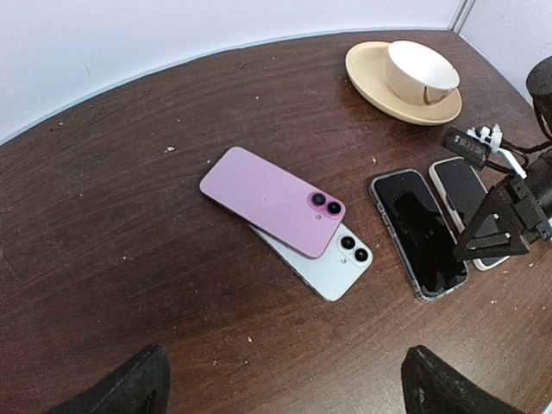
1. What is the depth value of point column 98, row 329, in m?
It's roughly 0.235m from the lens.
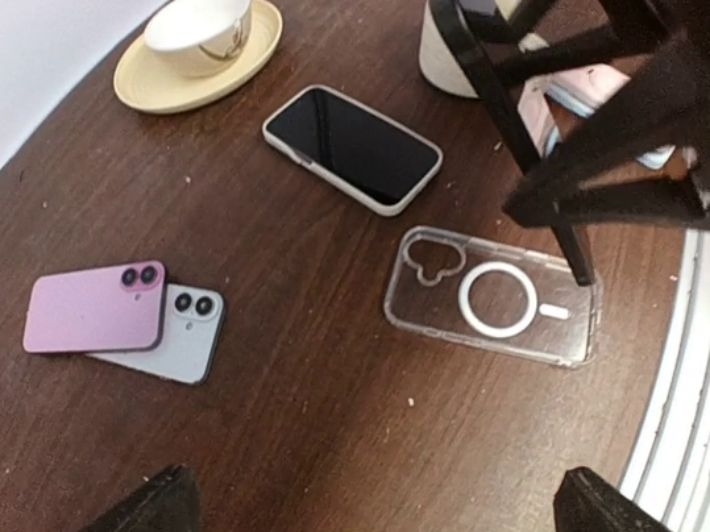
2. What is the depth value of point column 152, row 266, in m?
It's roughly 0.317m from the lens.
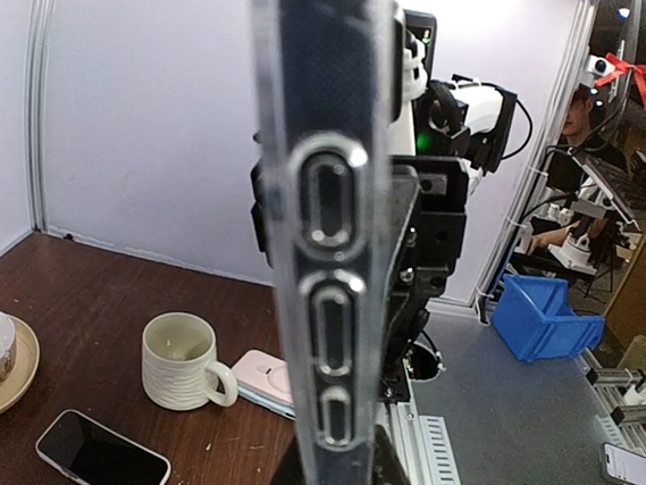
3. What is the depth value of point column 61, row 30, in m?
It's roughly 0.565m from the lens.
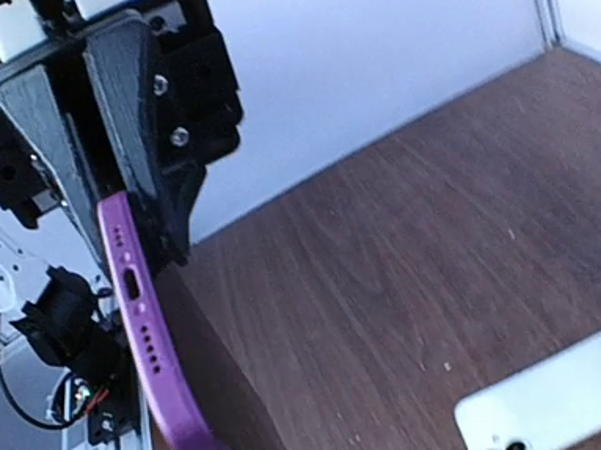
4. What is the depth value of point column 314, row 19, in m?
It's roughly 0.657m from the lens.
